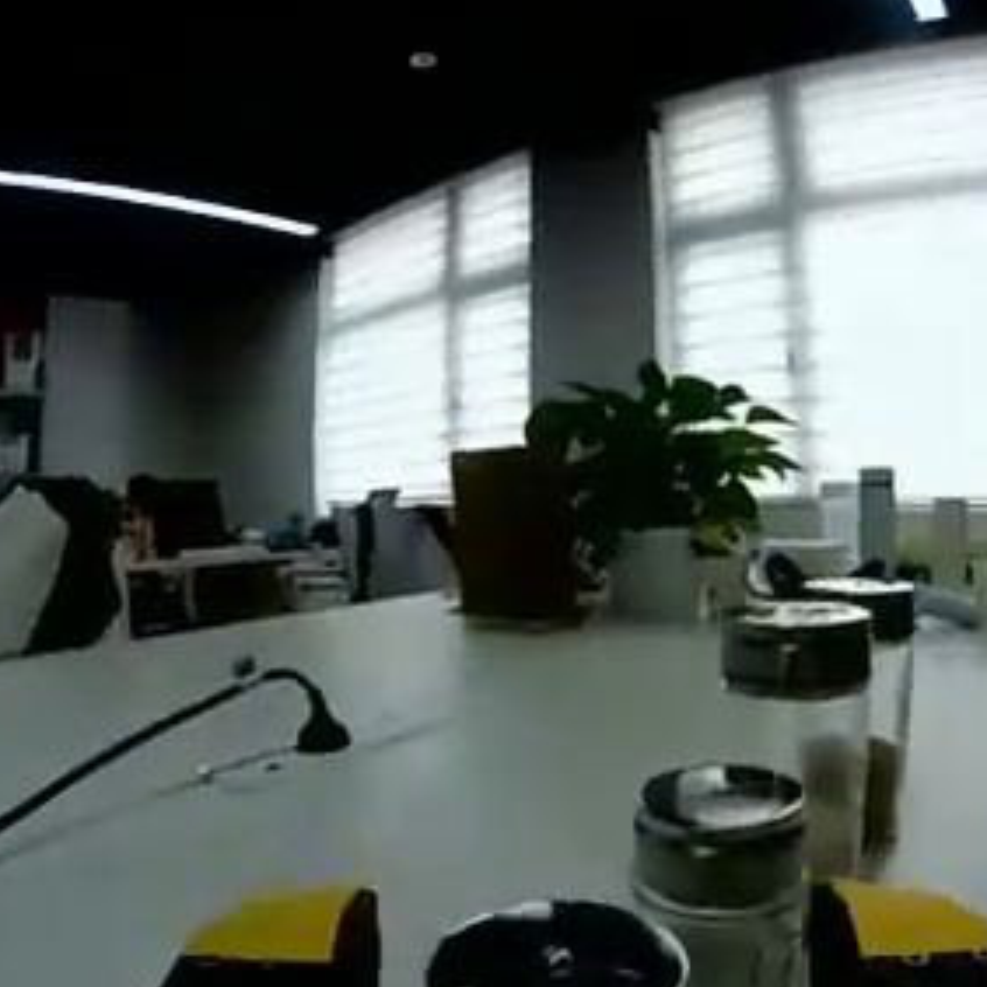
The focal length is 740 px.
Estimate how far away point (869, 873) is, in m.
0.291
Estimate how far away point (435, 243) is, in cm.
336.9
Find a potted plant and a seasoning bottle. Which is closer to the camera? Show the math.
Potted plant: at (666, 463), depth ≈ 99.3 cm
Seasoning bottle: at (792, 656), depth ≈ 23.3 cm
Compare the depths: 23.3 < 99.3
Closer to the camera: seasoning bottle
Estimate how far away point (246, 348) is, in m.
4.259
